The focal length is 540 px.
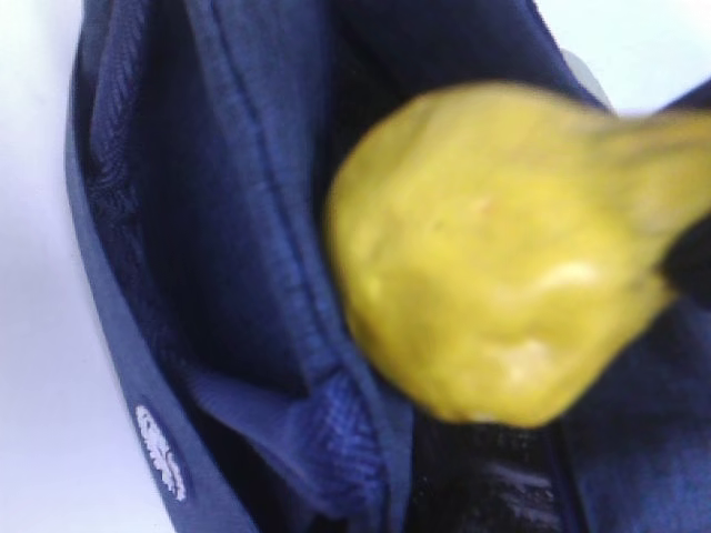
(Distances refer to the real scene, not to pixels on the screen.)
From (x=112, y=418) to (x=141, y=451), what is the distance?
0.070ft

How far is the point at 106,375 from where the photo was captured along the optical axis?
10.55 inches

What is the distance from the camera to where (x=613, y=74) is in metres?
0.417

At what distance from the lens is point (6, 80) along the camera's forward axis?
0.298 m

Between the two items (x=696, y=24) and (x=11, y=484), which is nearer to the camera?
(x=11, y=484)

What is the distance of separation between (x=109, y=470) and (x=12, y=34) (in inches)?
9.43

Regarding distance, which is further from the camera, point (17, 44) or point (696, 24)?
point (696, 24)

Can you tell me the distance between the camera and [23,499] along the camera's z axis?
253 mm

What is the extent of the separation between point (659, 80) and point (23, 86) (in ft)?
1.432

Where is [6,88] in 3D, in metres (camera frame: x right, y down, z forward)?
(-0.188, -0.086, 0.297)

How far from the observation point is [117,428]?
266 mm

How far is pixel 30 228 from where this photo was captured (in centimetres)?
27.8

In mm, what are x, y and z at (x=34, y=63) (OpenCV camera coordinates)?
(-177, -102, 305)

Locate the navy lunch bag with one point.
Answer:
(168, 222)

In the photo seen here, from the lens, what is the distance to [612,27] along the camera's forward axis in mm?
428

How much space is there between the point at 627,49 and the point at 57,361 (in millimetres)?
441

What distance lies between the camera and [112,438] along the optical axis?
0.266m

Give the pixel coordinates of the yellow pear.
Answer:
(489, 255)
